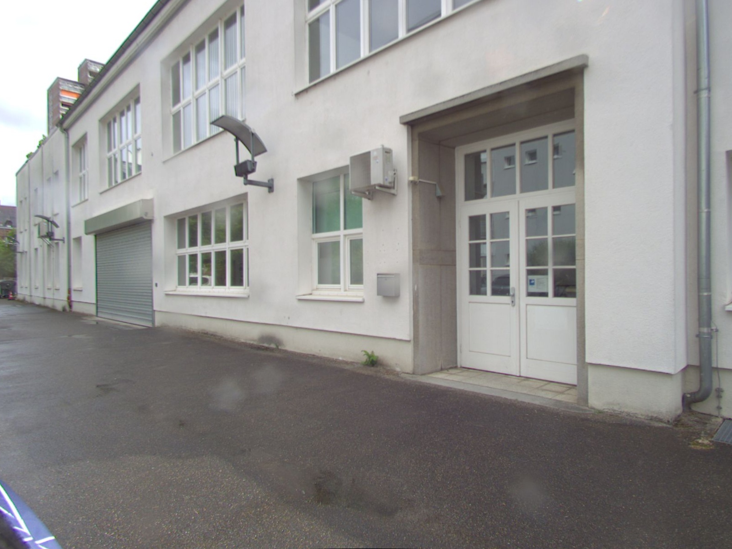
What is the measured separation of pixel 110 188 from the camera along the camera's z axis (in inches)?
710

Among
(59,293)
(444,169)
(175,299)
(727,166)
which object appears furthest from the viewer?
(59,293)

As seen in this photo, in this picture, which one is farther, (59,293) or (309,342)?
(59,293)

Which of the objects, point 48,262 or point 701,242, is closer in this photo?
point 701,242

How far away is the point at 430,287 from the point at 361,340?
1444 millimetres

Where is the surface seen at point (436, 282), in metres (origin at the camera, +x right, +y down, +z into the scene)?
(1.00, 0.12, 6.44)

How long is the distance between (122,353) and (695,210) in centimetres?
917

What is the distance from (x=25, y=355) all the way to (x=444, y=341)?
8016 millimetres

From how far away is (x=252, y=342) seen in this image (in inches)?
375

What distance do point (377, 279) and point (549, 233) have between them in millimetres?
2459

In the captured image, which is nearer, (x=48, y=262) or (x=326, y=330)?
(x=326, y=330)

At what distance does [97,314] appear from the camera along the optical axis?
59.5 ft

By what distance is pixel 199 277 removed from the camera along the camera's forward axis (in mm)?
12041

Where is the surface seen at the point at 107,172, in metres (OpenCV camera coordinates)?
(-10.07, -3.88, 17.88)

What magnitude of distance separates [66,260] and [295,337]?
18.4 m

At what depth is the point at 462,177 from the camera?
6704 millimetres

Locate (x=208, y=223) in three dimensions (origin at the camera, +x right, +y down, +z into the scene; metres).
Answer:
(-4.74, -1.48, 13.83)

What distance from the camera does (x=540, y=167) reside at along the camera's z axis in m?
9.29

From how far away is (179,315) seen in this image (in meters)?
12.3

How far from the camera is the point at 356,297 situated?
749cm

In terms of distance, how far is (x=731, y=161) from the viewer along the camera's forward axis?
4.22m

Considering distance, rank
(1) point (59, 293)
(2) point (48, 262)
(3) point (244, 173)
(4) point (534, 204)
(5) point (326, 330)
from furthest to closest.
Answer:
1. (2) point (48, 262)
2. (1) point (59, 293)
3. (3) point (244, 173)
4. (5) point (326, 330)
5. (4) point (534, 204)

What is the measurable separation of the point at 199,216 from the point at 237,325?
142 inches
